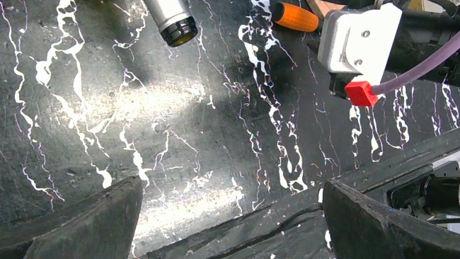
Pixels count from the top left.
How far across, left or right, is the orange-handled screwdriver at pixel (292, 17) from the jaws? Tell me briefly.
Maybe 71 mm right.

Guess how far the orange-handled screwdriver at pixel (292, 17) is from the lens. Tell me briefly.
Roughly 370 mm from the viewpoint.

